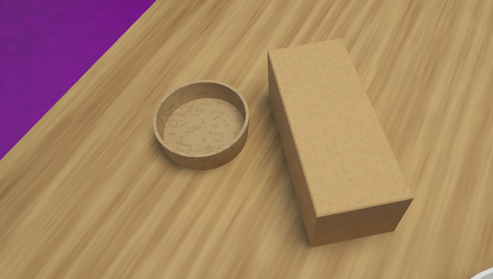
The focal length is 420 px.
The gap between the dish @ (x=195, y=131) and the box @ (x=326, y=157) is 1.8 cm.
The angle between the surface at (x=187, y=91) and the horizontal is 86 deg.
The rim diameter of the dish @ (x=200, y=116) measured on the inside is 5.6 cm.
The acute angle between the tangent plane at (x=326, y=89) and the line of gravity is 90 deg.
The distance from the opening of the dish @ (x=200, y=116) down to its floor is 1.5 cm.
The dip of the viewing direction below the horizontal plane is 56 deg.
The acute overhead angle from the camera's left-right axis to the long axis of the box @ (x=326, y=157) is 80 deg.
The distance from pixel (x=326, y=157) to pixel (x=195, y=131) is 9.7 cm.
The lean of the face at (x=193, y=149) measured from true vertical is 90 deg.
